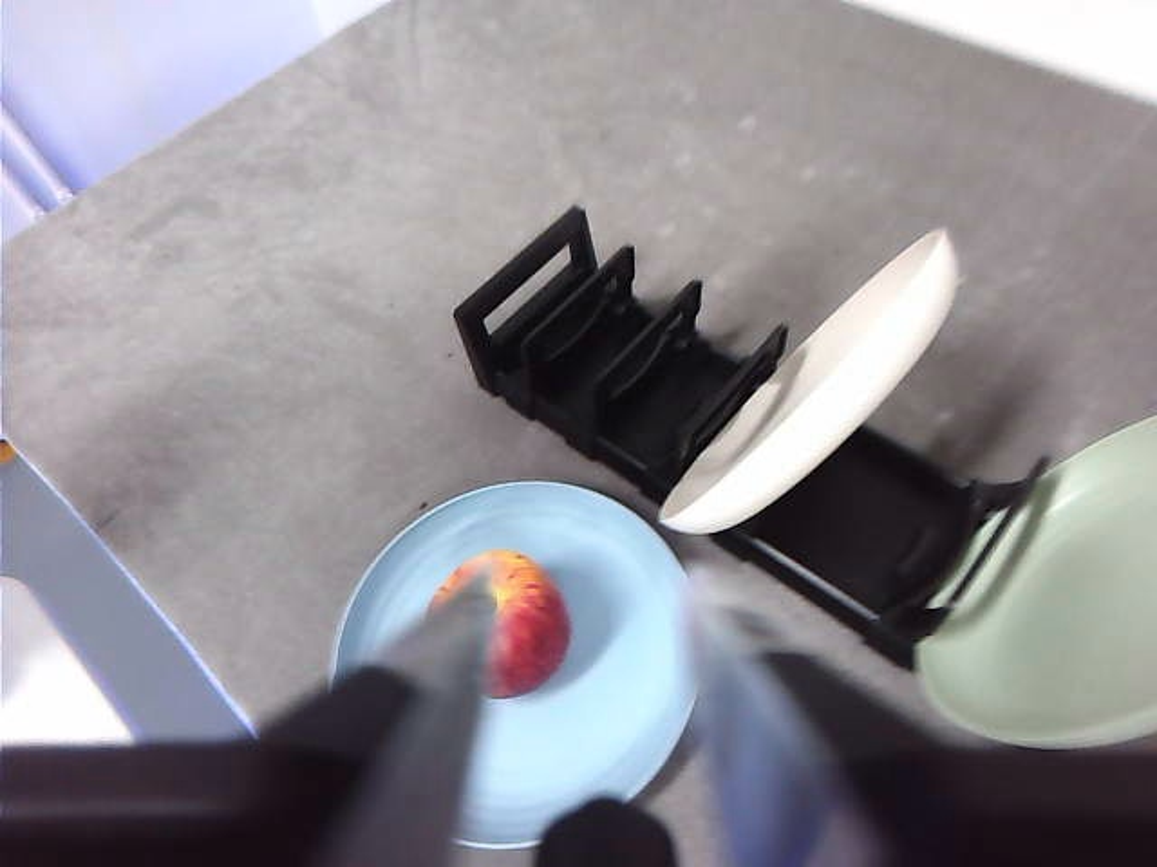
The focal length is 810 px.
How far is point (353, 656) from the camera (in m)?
0.451
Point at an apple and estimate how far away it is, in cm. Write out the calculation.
Location: (532, 622)
Edge pixels: (467, 562), (549, 677)
Size in the image = √((549 - 467)² + (677 - 562)²) = 141 px
Real size ≈ 7.2 cm
Depth = focal length × real size / size in the image = 810 × 7.2 / 141 = 41.4 cm
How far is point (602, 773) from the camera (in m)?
0.419
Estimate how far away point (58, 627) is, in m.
0.500
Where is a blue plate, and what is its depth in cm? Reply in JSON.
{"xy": [597, 730], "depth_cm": 43.2}
